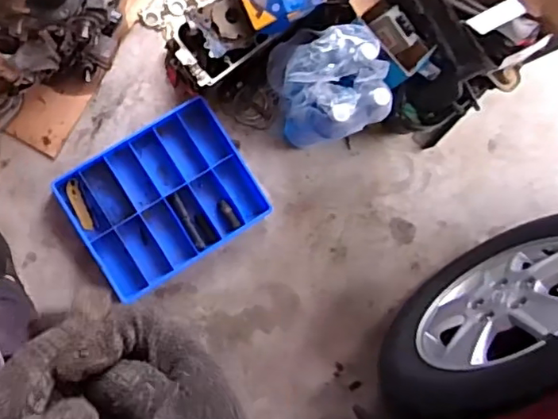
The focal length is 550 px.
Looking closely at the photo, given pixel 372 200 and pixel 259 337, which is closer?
pixel 259 337

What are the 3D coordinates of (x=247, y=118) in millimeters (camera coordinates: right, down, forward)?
(-94, -245, 1485)

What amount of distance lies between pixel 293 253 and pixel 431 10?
67.6 centimetres

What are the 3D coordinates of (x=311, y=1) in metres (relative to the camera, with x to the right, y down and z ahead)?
(0.066, -0.490, 1.330)

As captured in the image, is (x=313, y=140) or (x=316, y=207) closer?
(x=313, y=140)

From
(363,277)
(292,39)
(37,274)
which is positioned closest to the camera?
(37,274)

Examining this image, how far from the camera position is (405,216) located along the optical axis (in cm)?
160.9

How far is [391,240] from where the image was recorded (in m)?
1.546

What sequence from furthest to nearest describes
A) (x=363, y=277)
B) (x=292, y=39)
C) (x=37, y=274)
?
(x=363, y=277)
(x=292, y=39)
(x=37, y=274)

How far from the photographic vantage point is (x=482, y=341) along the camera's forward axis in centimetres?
125.0

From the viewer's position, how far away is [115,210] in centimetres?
133.3

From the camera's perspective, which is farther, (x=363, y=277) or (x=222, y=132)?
(x=363, y=277)

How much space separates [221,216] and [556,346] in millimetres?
737

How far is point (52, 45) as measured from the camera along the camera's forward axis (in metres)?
1.178

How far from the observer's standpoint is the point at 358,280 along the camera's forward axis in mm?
1559

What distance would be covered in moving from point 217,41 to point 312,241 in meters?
0.591

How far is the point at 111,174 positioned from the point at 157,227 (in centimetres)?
17.8

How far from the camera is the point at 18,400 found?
249 millimetres

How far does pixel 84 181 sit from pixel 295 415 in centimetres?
80.6

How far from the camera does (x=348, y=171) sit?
1.569m

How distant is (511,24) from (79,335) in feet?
4.324

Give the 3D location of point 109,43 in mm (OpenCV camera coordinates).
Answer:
(-441, -432, 1355)

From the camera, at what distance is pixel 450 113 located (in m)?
1.507
